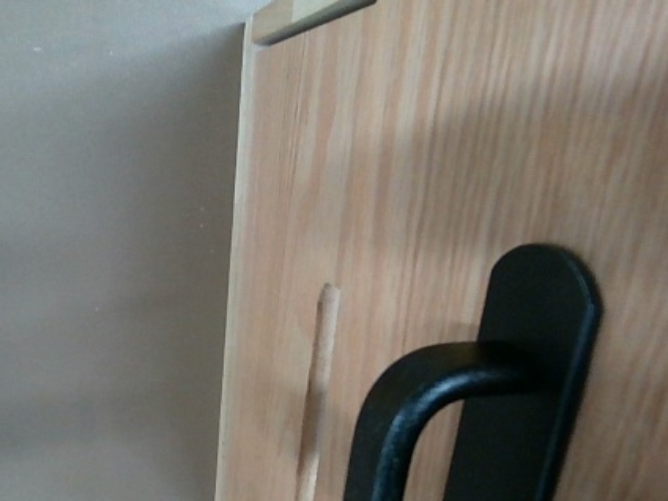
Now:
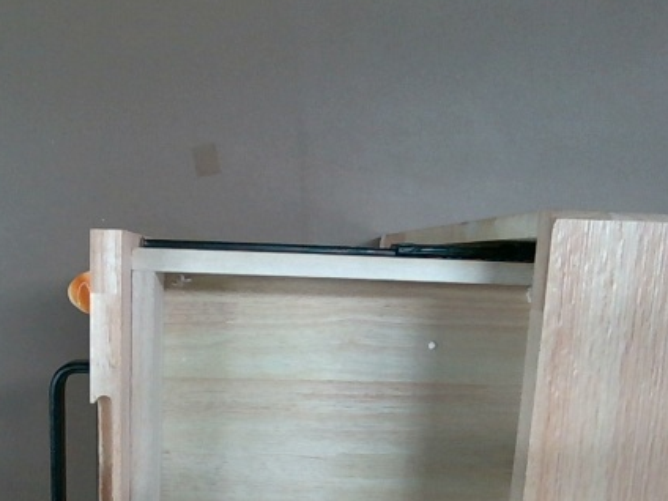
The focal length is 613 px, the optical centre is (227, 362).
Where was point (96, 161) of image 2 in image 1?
out of view
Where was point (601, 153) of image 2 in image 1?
out of view
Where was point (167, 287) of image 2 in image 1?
out of view
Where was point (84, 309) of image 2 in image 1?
out of view
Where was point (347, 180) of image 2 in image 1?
out of view
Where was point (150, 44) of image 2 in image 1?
out of view
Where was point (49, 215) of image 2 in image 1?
out of view
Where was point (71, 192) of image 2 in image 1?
out of view
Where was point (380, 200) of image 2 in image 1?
out of view
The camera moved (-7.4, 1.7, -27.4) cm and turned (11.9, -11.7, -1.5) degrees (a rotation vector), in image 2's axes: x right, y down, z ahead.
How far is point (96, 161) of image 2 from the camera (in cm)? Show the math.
In image 1: out of view, so can't triangulate
Estimated depth ≈ 60.2 cm
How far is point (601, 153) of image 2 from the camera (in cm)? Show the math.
In image 1: out of view, so can't triangulate
Estimated depth ≈ 61.2 cm
